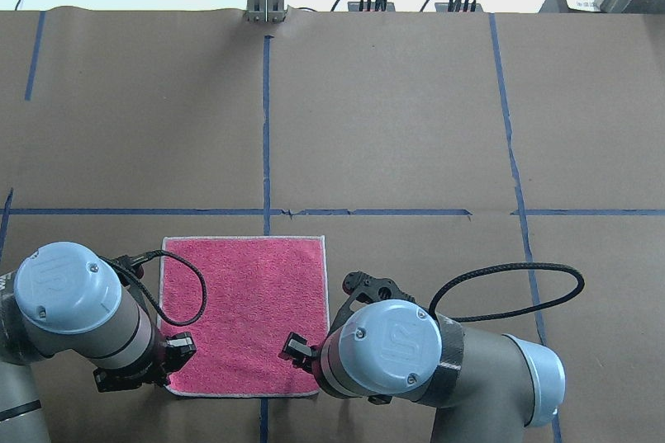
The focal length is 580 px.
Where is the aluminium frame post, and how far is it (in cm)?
(265, 3), 99.2 cm
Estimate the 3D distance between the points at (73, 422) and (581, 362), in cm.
71.2
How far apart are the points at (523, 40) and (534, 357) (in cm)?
75.0
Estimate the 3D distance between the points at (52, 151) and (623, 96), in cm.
95.7
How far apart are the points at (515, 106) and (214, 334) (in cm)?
63.4
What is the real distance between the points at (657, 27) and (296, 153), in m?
0.695
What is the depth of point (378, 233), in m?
0.890
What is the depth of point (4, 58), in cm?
99.3
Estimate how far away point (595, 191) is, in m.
0.910
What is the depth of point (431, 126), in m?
0.956
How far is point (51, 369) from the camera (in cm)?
80.6
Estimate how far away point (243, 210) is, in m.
0.898
